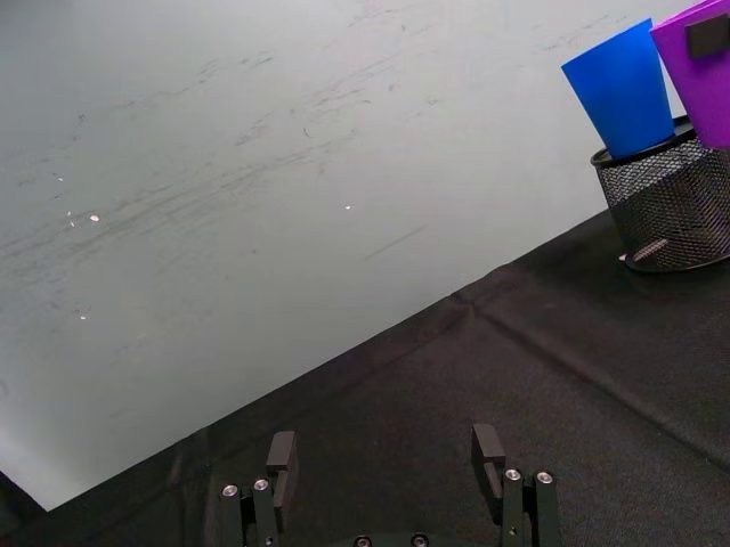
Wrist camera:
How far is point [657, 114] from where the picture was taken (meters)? 0.300 m
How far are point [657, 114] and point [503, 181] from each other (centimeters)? 49.0 cm
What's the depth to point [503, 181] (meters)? 0.786 m
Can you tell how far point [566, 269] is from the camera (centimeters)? 41.1 cm
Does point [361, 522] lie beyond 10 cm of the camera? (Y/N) Y
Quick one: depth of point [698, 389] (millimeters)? 260 mm
